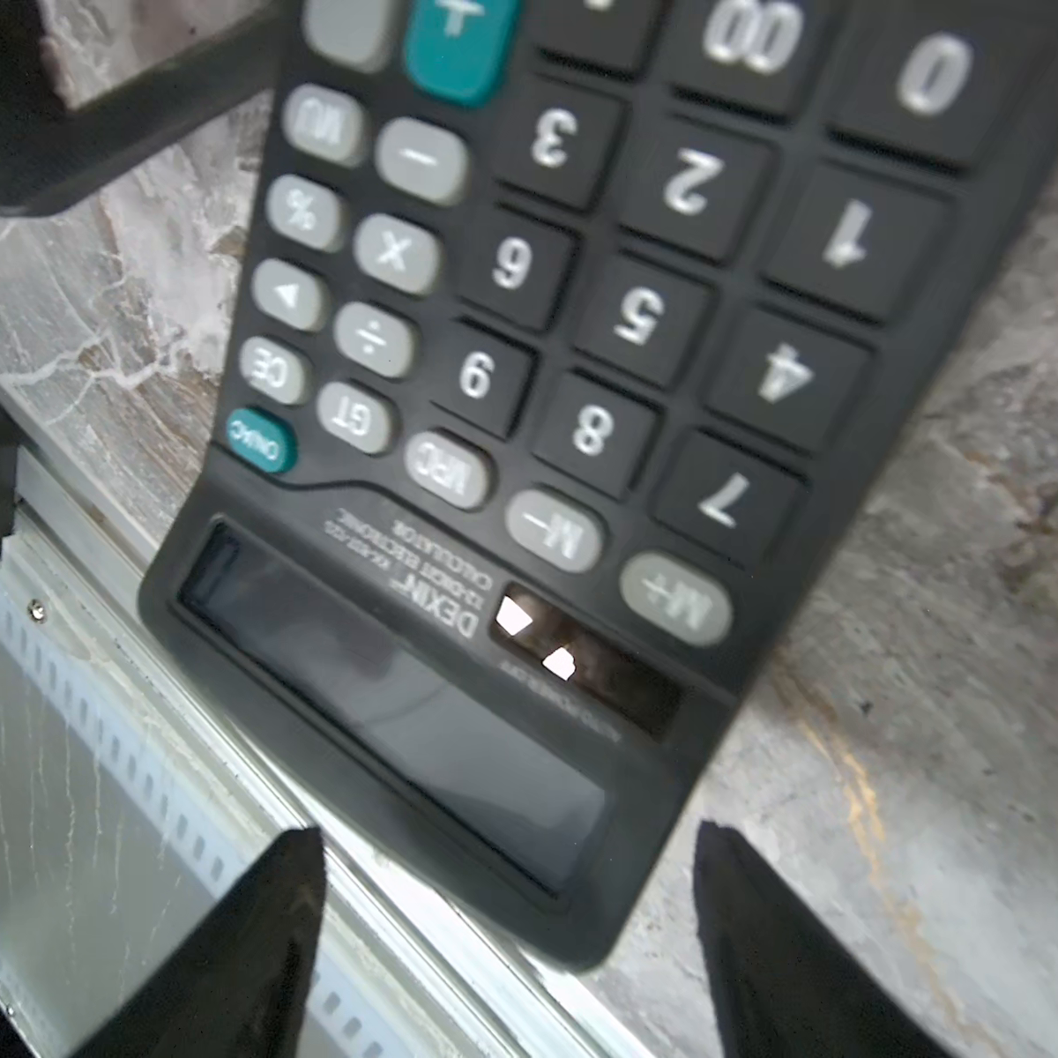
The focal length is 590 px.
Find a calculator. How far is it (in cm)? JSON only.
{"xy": [632, 236], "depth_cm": 7.8}
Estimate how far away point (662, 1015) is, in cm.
15.3
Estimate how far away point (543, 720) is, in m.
0.10
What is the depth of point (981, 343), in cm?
8.6
